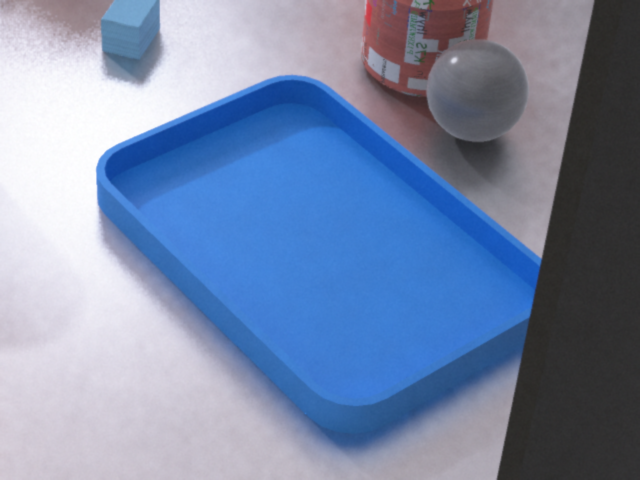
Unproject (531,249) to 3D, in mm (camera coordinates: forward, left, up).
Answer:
(1046, -131, -6)

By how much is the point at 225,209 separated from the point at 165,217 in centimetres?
3.8

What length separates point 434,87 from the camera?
1091mm

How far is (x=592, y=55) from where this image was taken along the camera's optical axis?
17.71 inches

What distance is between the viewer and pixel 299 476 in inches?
35.55

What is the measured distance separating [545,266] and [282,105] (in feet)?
2.109

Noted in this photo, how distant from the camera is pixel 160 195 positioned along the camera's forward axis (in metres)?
1.058

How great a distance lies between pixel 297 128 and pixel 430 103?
8.9 cm

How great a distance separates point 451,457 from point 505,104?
264 mm

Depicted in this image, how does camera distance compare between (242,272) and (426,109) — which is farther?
(426,109)

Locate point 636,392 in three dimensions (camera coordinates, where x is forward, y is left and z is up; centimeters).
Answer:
(65.5, -12.2, -5.9)

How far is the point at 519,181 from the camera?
3.587ft

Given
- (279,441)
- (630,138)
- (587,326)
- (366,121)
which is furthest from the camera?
(366,121)

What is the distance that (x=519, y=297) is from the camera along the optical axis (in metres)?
1.010

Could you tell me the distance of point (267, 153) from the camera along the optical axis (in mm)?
1094

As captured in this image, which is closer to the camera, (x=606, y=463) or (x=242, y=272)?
(x=606, y=463)

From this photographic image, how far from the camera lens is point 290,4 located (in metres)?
1.224
